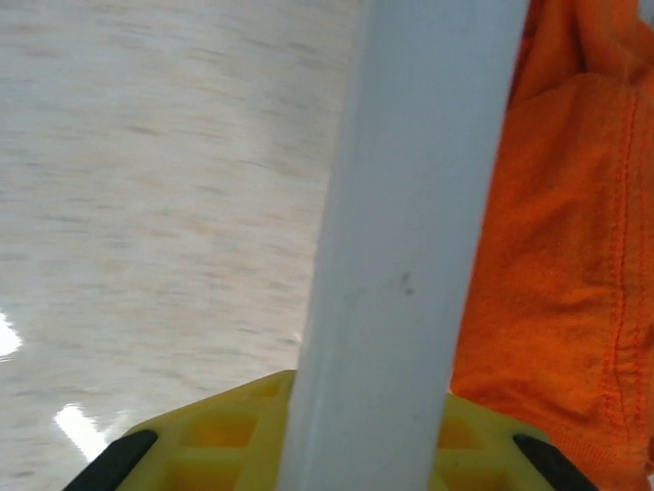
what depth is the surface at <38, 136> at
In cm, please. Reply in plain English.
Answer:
The distance from the camera to the surface at <38, 136> is 13.3 cm.
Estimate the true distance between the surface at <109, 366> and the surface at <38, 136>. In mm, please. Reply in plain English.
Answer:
In the real scene, the surface at <109, 366> and the surface at <38, 136> are separated by 85 mm, point to point.
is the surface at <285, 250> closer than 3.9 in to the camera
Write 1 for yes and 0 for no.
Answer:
0
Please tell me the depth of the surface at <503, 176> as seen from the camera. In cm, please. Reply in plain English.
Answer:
The surface at <503, 176> lies at roughly 16.4 cm from the camera.
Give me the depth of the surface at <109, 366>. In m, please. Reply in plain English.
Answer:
In camera coordinates, the surface at <109, 366> has a depth of 0.148 m.
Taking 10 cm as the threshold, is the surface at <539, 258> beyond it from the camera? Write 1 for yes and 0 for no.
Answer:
1
